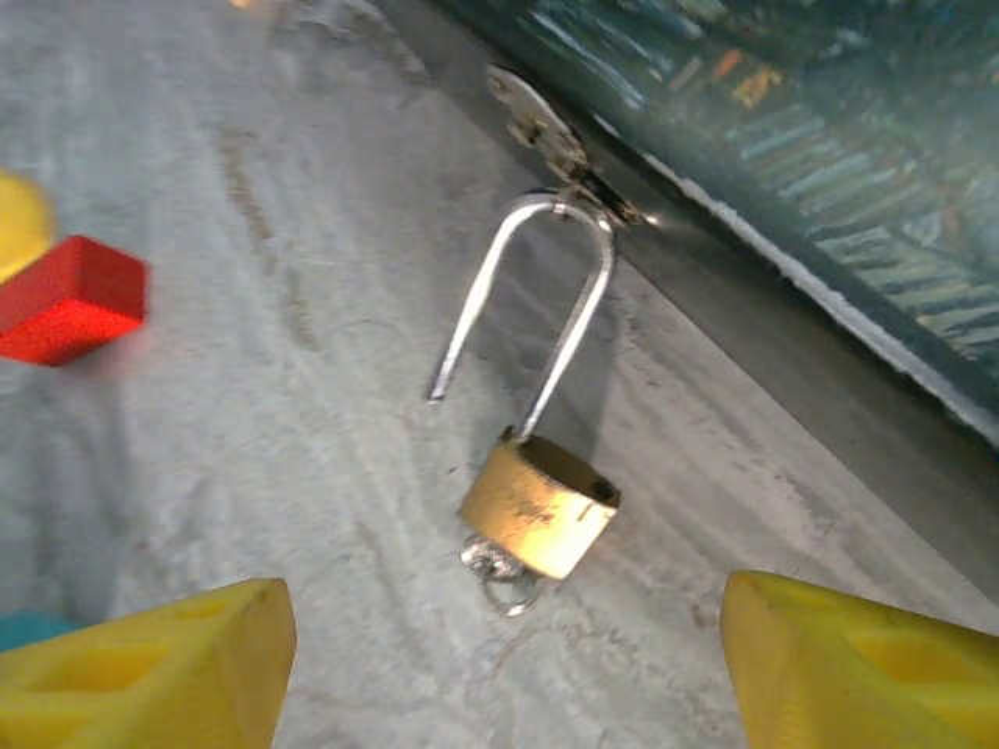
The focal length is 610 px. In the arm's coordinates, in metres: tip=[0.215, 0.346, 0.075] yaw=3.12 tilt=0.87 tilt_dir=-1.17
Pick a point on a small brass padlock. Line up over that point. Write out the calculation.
Small brass padlock: at (540, 507)
Spot straight below the gripper: (614, 595)
Offset right in the image ≈ -0.009 m
Offset up in the image ≈ 0.019 m
Image right, in the arm's axes = (cos(yaw), sin(yaw)) = (cos(3.12), sin(3.12)) = (-1.000, 0.022)
Image up, in the arm's axes = (-sin(yaw), cos(yaw)) = (-0.022, -1.000)
Move = offset right * image right + offset up * image up = -0.009 * (-1.000, 0.022) + 0.019 * (-0.022, -1.000) = (0.009, -0.019) m
Target = tip + move = (0.215, 0.346) + (0.009, -0.019) = (0.224, 0.327) m
Length of the move = sqrt(0.009^2 + (-0.019)^2) = 0.021 m
Lined up to begin with (within 0.02 m)? 0.021 >= 0.02, so no
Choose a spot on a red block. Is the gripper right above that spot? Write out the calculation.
Red block: at (72, 295)
Spot straight below the gripper: (614, 595)
Offset right in the image ≈ -0.182 m
Offset up in the image ≈ 0.103 m
Image right, in the arm's axes = (cos(yaw), sin(yaw)) = (cos(3.12), sin(3.12)) = (-1.000, 0.022)
Image up, in the arm's axes = (-sin(yaw), cos(yaw)) = (-0.022, -1.000)
Move = offset right * image right + offset up * image up = -0.182 * (-1.000, 0.022) + 0.103 * (-0.022, -1.000) = (0.180, -0.107) m
Target = tip + move = (0.215, 0.346) + (0.180, -0.107) = (0.395, 0.239) m
Length of the move = sqrt(0.180^2 + (-0.107)^2) = 0.209 m
Lined up (within 0.02 m)? 0.209 >= 0.02, so no
